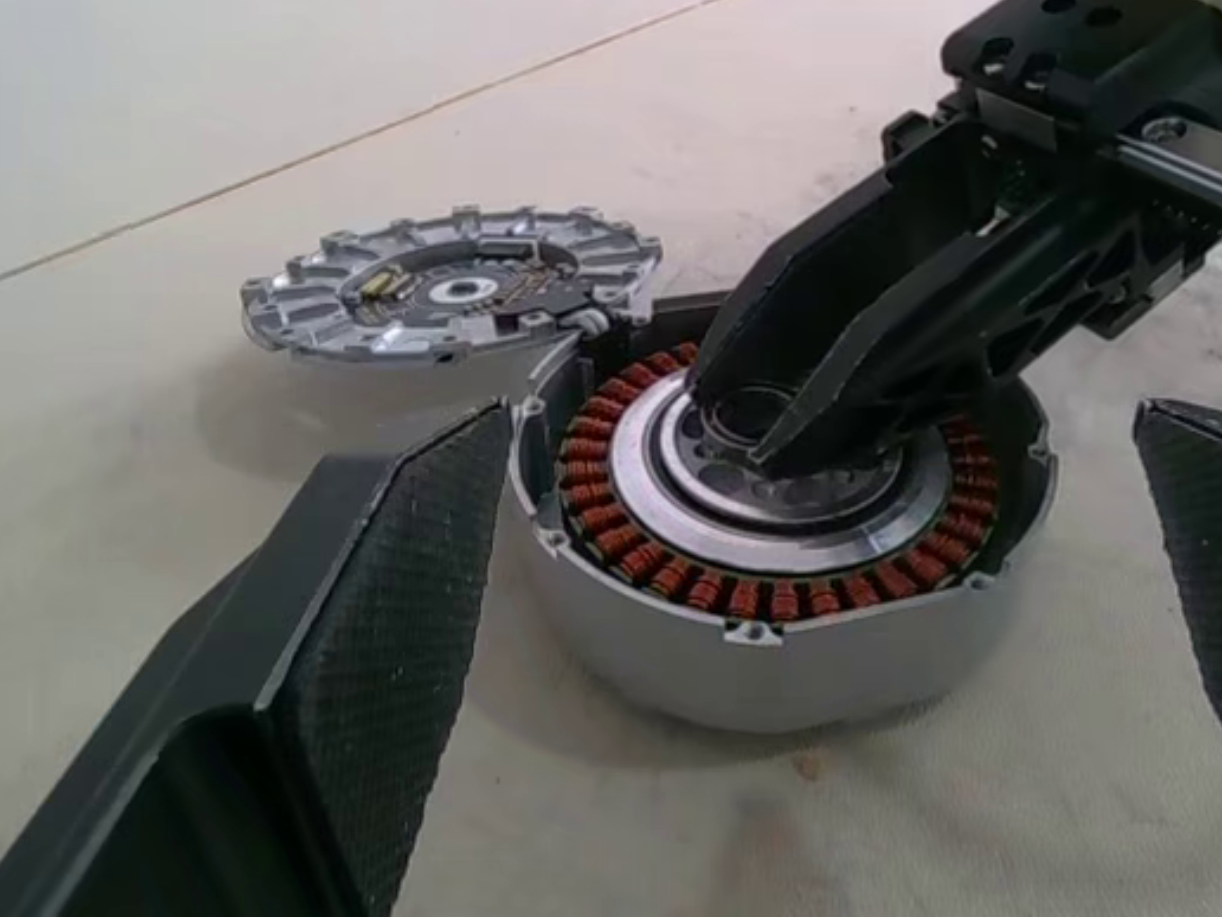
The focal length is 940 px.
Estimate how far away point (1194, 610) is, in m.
0.091
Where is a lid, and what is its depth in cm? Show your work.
Pixel: (439, 290)
Edges: (244, 324), (658, 246)
Apparent span = √((658 − 244)² + (324 − 246)²) = 421 px
Actual span ≈ 8.8 cm
Depth = focal length × actual span / apparent span = 940 × 8.8 / 421 = 19.6 cm
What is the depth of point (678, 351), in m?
0.185
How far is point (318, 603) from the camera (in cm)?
6.2
